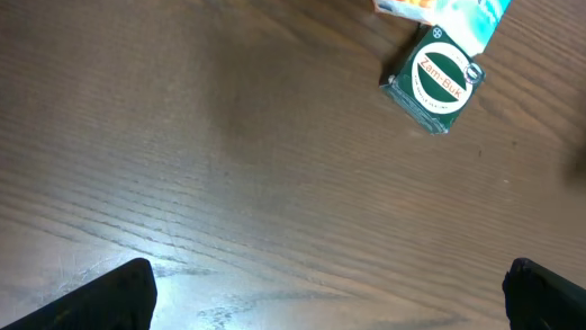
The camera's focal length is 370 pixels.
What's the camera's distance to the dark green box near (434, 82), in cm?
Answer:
28.5 cm.
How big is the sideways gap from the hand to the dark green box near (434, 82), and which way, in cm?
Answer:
Right by 8.4 cm.
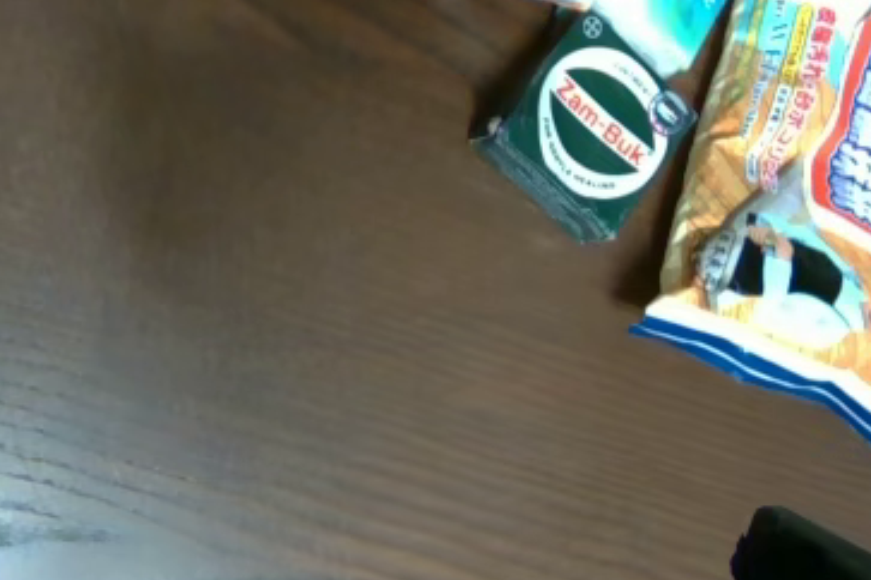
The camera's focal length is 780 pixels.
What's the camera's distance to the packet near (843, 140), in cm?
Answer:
30.0 cm.
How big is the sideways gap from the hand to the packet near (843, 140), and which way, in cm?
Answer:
Right by 19.0 cm.
